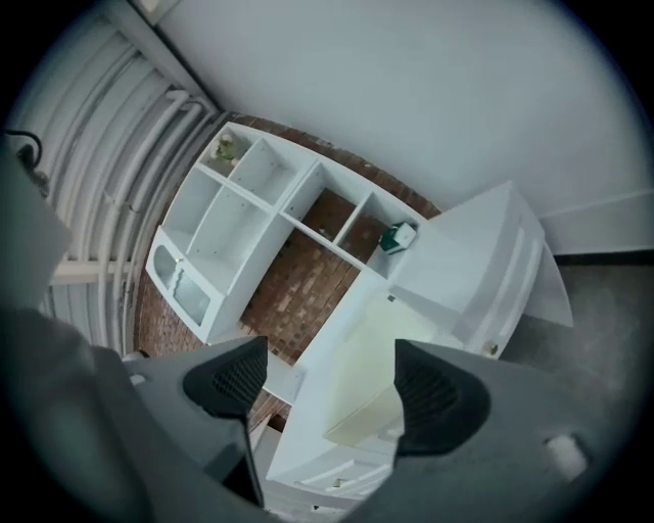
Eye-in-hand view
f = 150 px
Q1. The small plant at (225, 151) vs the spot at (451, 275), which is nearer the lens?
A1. The spot at (451, 275), I think.

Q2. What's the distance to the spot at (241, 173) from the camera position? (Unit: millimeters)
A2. The depth is 663 millimeters.

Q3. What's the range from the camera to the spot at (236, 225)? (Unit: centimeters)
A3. Around 85.8 centimeters.

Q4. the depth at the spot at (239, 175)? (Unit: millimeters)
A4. It's about 658 millimeters away.

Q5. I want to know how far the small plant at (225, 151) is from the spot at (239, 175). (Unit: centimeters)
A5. I'd say 20.5 centimeters.

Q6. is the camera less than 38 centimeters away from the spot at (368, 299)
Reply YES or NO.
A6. NO

